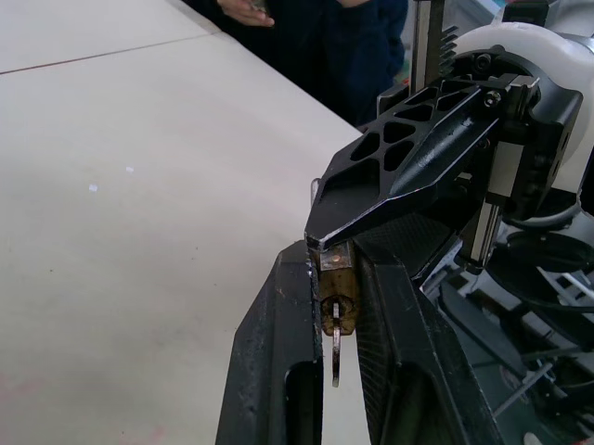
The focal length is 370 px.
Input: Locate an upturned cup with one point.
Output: Upturned cup not visible.
